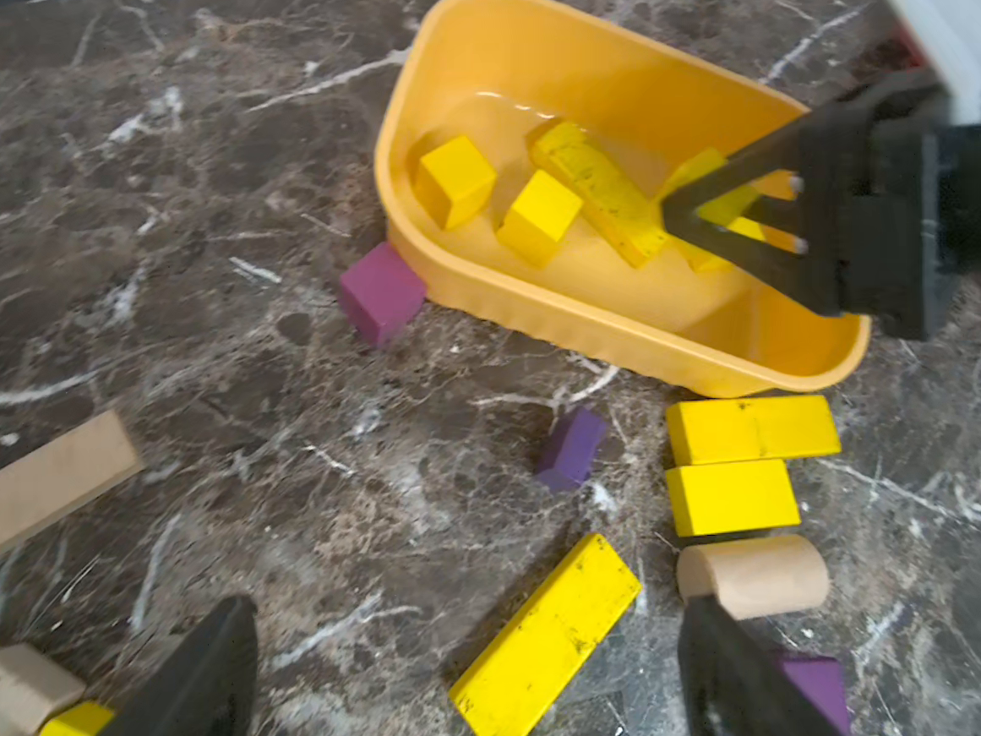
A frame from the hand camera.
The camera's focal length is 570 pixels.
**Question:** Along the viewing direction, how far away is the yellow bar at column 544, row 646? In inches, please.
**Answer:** 9.4 in.

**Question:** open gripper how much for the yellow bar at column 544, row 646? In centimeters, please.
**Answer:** 3.4 cm.

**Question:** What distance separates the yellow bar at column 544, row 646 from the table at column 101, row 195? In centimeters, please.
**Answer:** 28.5 cm.

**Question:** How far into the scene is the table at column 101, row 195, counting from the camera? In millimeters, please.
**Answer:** 282 mm.

